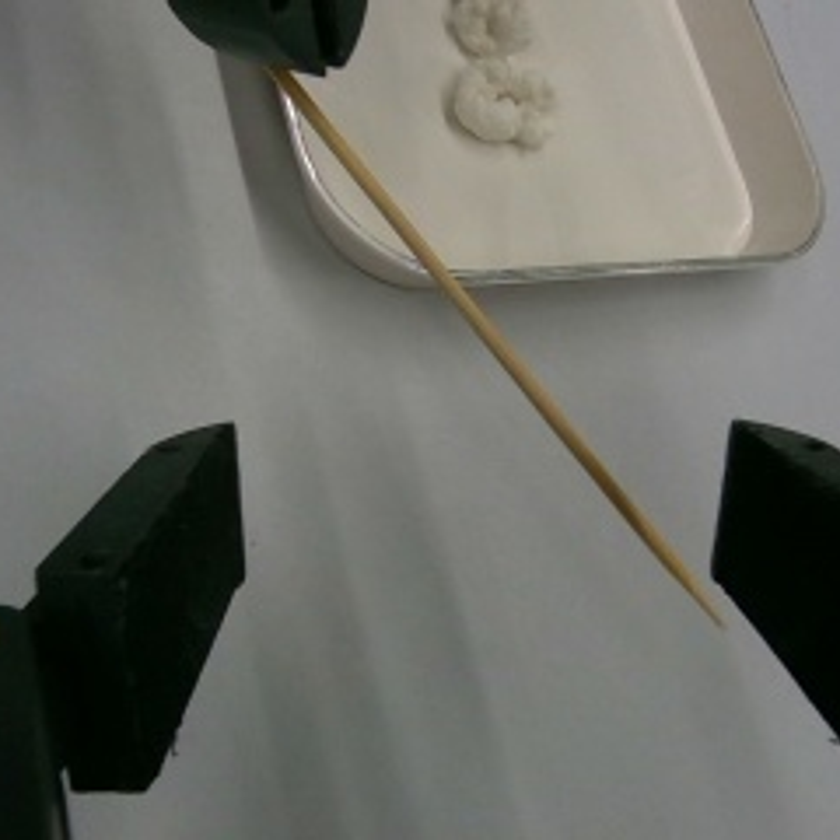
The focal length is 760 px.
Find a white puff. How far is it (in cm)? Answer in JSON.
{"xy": [502, 96], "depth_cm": 18.0}
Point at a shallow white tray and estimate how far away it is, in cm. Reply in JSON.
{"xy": [666, 183], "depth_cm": 20.4}
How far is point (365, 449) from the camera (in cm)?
14.7
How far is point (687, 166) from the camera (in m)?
0.21
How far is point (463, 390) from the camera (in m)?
0.16
